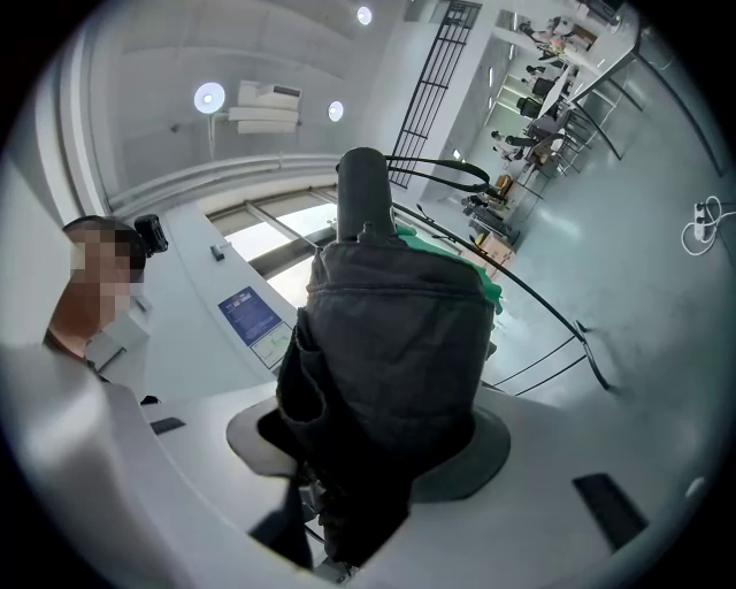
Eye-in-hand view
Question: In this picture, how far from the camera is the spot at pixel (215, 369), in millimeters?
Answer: 821mm

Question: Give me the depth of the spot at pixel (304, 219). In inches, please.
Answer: 115.0in

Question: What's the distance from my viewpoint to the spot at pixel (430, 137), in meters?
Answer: 3.581m

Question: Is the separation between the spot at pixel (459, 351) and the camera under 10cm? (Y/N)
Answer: Y

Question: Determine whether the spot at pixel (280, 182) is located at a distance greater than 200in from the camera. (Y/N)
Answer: N

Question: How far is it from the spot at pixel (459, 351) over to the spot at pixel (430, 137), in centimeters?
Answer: 560.8cm

